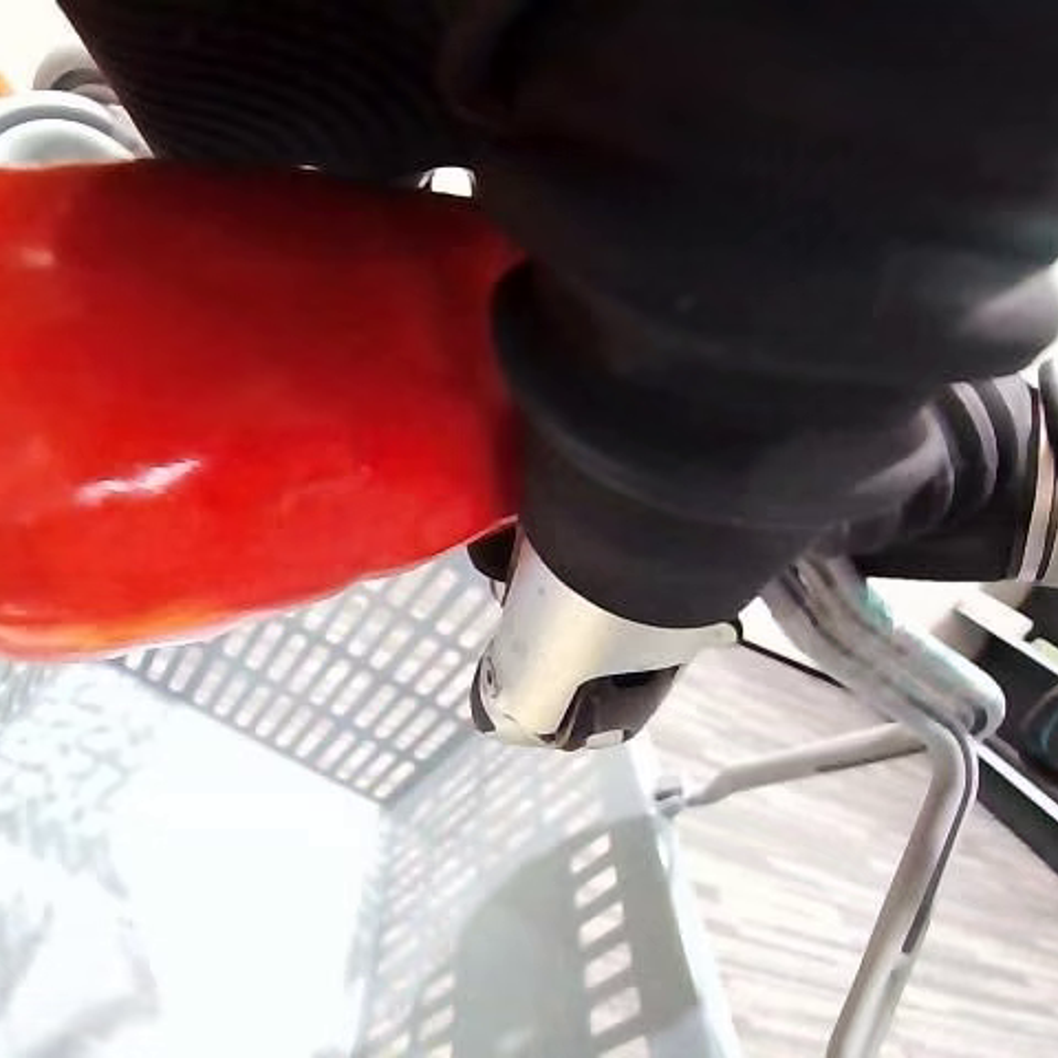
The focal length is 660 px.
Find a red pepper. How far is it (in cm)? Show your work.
Pixel: (122, 395)
Endpoints: (137, 162), (137, 644)
Apparent span = 644 − 162 = 482 px
True span ≈ 5.5 cm
Depth = focal length × true span / apparent span = 660 × 5.5 / 482 = 7.5 cm
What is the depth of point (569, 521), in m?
0.086
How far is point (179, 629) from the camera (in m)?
0.080
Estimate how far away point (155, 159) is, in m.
0.077
